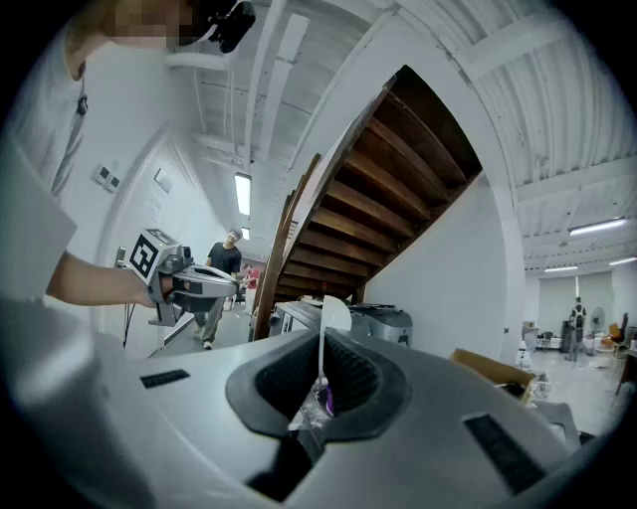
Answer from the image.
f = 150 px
**How far does the camera sit from point x=352, y=229? Answer in meters.**
about 1.46 meters

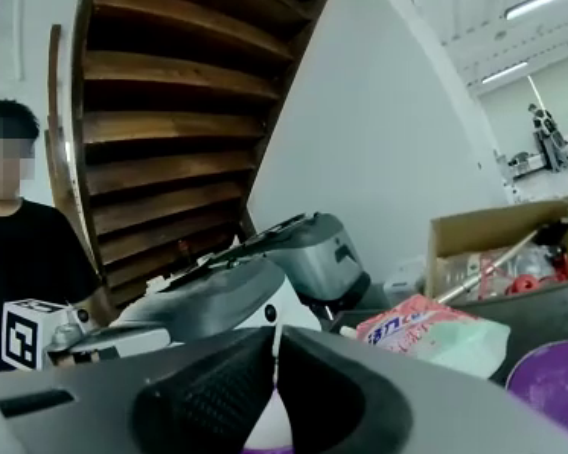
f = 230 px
**How far does the camera sit from point x=360, y=44? Answer in meters.**
about 1.10 meters

